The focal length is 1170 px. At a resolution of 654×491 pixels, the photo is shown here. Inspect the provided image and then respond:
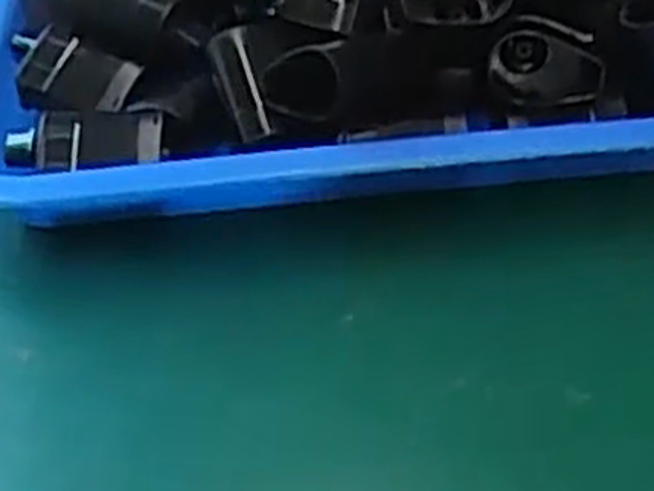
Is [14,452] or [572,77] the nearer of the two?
[14,452]

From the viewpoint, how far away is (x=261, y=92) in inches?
15.70

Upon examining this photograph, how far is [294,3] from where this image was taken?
432 millimetres

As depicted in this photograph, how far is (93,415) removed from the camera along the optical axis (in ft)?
1.119

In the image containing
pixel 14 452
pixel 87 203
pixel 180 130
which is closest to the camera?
pixel 14 452

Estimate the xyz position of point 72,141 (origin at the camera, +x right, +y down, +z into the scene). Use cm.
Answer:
(-8.9, -3.7, 41.3)

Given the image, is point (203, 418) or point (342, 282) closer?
point (203, 418)

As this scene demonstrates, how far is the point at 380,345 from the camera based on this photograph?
1.151 feet

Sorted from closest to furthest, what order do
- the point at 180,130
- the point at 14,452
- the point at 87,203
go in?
the point at 14,452 → the point at 87,203 → the point at 180,130

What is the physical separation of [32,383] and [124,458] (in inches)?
1.57

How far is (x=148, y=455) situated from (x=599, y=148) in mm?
168

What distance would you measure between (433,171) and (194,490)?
123 mm

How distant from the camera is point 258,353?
35.6 centimetres

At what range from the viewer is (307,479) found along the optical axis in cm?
32.4

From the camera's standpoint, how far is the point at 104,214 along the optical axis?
0.392m

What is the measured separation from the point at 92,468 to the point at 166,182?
0.091 m

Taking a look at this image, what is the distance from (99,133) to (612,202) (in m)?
0.181

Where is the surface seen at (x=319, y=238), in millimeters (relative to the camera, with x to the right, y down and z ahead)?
(-2, -2, 396)

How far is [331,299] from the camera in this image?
14.55 inches

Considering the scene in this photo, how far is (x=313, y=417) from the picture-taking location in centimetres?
33.7

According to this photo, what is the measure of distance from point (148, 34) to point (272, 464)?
18.2cm

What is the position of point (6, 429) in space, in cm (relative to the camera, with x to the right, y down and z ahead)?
(-9.0, 5.2, 33.7)
